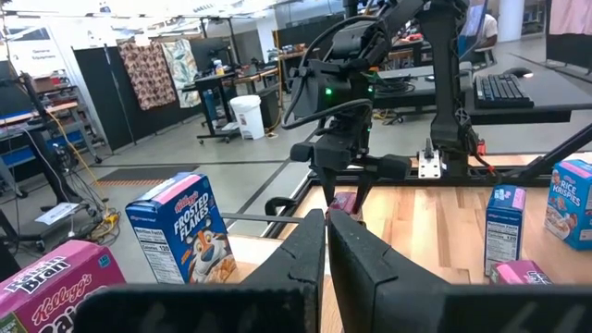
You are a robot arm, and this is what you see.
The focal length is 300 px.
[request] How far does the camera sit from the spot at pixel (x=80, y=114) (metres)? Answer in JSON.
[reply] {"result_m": 4.57}
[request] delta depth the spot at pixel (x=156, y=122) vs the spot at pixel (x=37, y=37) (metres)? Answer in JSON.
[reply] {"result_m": 1.20}
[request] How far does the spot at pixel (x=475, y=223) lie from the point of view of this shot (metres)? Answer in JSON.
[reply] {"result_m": 0.58}
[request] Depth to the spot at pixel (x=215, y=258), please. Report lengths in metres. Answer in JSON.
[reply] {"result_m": 0.32}
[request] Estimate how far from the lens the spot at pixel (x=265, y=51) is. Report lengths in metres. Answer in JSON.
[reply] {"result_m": 5.70}
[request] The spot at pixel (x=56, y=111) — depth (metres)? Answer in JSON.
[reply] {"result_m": 3.88}
